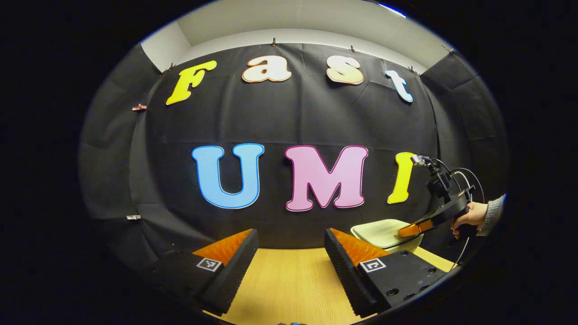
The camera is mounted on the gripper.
depth at point (267,158): 56.5 centimetres
point (301,175) depth from viewpoint: 56.9 centimetres
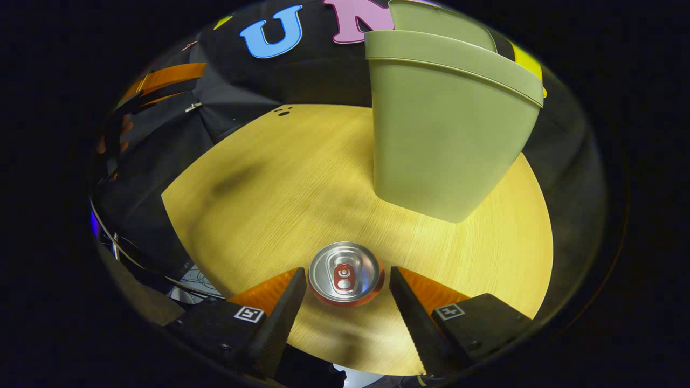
depth at point (222,137): 73.7 centimetres
point (456,166) depth from viewpoint: 16.2 centimetres
